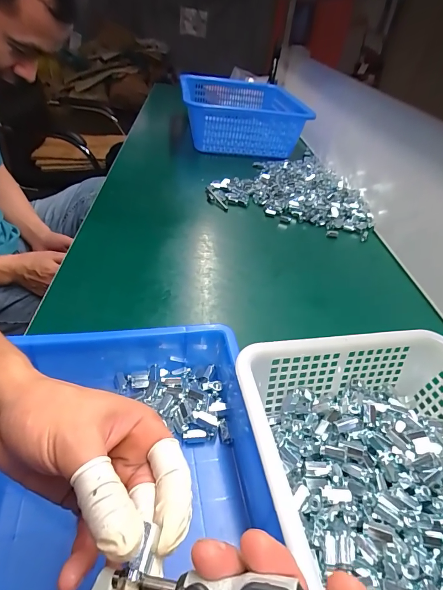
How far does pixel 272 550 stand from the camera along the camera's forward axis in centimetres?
13.5

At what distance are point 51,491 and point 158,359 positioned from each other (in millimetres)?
184

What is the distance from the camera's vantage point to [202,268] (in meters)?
0.556

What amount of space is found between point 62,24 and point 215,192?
38.0 centimetres

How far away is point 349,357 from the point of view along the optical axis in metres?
0.351

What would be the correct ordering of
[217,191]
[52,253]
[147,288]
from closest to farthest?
[147,288] < [52,253] < [217,191]

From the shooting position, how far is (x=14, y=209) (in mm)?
823

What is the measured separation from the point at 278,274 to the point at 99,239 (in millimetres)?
306

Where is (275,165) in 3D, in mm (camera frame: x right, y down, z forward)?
(141, -340, 907)

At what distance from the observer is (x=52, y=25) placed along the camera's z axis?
512 millimetres

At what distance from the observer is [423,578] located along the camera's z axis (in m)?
0.247

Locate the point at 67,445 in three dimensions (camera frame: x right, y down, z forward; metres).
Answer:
(-0.074, 0.072, 0.167)

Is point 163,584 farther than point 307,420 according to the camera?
No

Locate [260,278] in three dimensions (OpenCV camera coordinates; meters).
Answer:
(0.062, -0.027, 0.552)

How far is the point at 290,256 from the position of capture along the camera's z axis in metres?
0.597

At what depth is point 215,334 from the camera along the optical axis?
1.208ft

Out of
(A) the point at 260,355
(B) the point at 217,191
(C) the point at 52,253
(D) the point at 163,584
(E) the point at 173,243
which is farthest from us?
(B) the point at 217,191

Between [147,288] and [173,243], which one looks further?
[173,243]

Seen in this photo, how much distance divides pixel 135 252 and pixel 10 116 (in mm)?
1192

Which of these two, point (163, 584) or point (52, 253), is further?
point (52, 253)

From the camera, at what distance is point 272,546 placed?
13.6cm

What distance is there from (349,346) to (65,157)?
5.276 feet

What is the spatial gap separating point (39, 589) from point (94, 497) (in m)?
0.157
